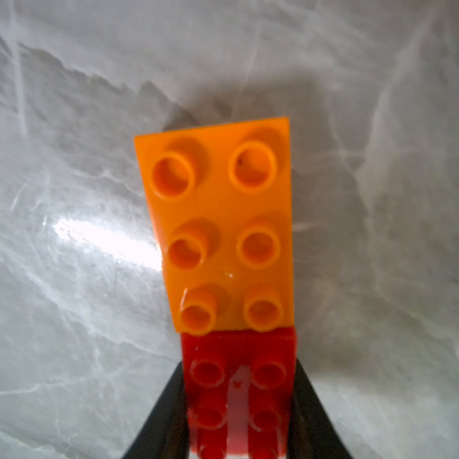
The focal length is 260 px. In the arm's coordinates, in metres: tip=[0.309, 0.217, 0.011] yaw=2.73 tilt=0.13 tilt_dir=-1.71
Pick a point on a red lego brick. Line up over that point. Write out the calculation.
Red lego brick: at (238, 365)
Where the gripper would land: (229, 375)
Gap right in the image ≈ 0.003 m
Gap up in the image ≈ 0.023 m
Image right, in the arm's axes = (cos(yaw), sin(yaw)) = (cos(2.73), sin(2.73)) = (-0.916, 0.400)
Image up, in the arm's axes = (-sin(yaw), cos(yaw)) = (-0.400, -0.916)
Move = gap right * image right + gap up * image up = 0.003 * (-0.916, 0.400) + 0.023 * (-0.400, -0.916) = (-0.012, -0.020) m
Goal = tip + move = (0.309, 0.217) + (-0.012, -0.020) = (0.297, 0.197) m
Length of the move = sqrt((-0.012)^2 + (-0.020)^2) = 0.023 m
Already lined up (within 0.02 m)? 0.023 >= 0.02, so no
